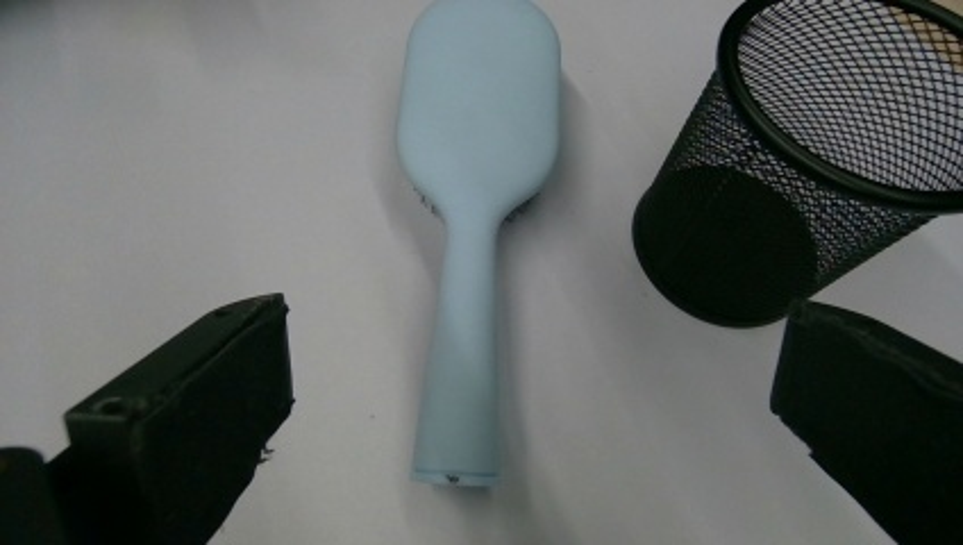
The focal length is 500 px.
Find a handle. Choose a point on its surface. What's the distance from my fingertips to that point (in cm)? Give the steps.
Where the fingertips would meet: at (519, 301), depth ≈ 11.2 cm
Handle: at (455, 443), depth ≈ 15.9 cm
Ahead = object depth - fingertip depth = 15.9 - 11.2 = 4.7 cm
Right of the fingertips ≈ -1.7 cm
Down from the fingertips ≈ 4.9 cm
Distance = √(ahead² + right² + down²) = √(4.7² + (-1.7)² + 4.9²) = 7.0 cm
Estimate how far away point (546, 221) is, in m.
0.23
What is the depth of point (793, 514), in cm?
18.0
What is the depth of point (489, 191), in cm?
19.9
